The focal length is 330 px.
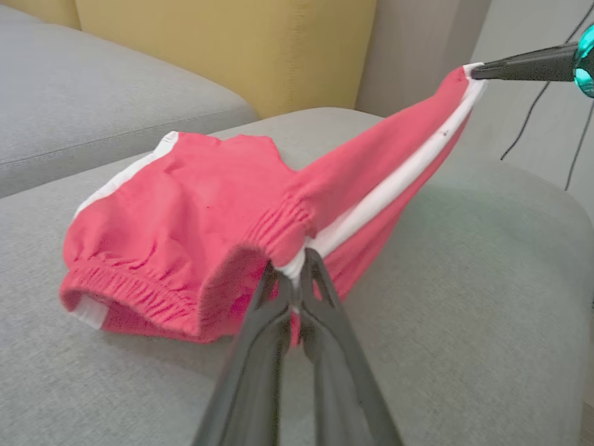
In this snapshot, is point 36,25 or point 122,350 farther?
point 36,25

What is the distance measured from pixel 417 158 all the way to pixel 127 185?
0.24m

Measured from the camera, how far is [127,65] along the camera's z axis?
30.48 inches

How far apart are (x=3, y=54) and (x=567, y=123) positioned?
1.43 meters

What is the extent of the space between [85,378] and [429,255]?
0.27 metres

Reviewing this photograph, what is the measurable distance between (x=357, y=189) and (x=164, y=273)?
4.30 inches

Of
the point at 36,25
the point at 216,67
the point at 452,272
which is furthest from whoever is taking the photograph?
the point at 36,25

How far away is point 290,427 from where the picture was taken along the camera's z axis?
16.6 cm

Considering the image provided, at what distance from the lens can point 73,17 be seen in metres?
1.27

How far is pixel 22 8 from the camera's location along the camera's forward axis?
1.54 meters

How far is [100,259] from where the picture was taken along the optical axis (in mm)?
179

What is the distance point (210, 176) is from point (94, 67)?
61.6 centimetres

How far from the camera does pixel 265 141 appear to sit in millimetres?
396

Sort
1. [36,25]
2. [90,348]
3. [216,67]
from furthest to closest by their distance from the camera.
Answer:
1. [36,25]
2. [216,67]
3. [90,348]

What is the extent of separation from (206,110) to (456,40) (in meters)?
0.63

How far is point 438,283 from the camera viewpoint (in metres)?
0.27

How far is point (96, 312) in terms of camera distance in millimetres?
187

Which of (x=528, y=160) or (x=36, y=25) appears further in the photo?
(x=36, y=25)

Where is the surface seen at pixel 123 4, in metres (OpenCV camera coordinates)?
(-0.536, -0.678, 1.012)

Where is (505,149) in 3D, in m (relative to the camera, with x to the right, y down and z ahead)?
(0.636, -0.224, 1.009)

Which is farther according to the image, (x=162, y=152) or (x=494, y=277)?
(x=162, y=152)

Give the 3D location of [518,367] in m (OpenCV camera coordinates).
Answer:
(0.159, 0.103, 0.230)

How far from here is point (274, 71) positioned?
28.84 inches
